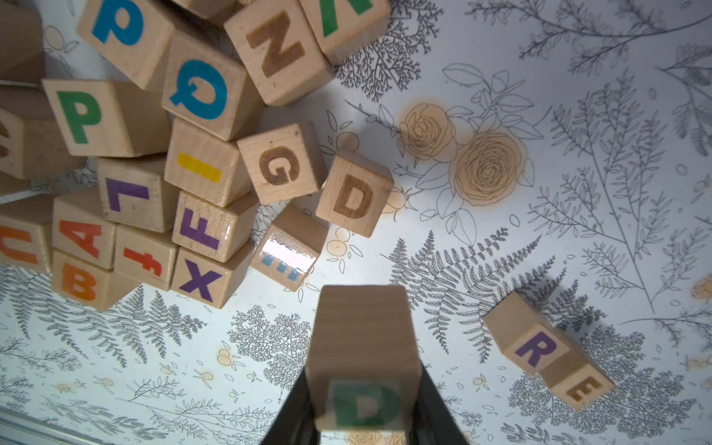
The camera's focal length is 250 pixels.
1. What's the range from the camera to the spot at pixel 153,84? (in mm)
106 millimeters
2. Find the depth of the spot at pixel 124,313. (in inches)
7.3 inches
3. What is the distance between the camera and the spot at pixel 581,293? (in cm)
16.9 centimeters
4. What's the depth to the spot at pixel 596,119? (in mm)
130 millimeters
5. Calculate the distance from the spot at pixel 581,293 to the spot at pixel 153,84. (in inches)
10.5 inches
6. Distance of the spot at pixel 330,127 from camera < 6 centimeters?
No
